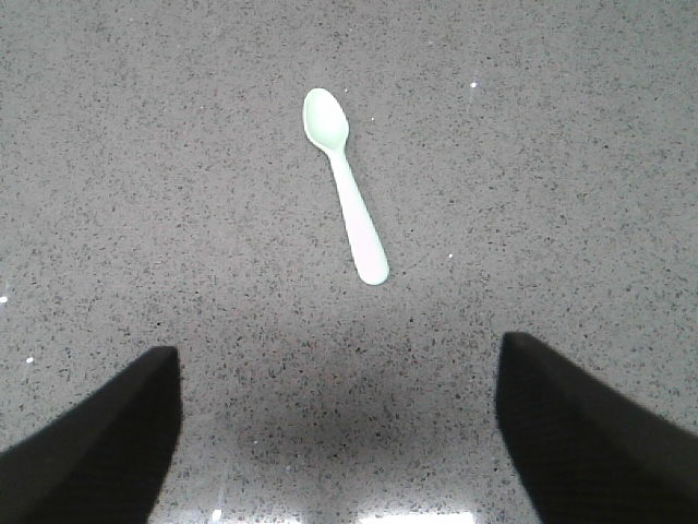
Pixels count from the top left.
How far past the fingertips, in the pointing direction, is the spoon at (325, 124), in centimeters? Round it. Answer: Around 31 cm to go.
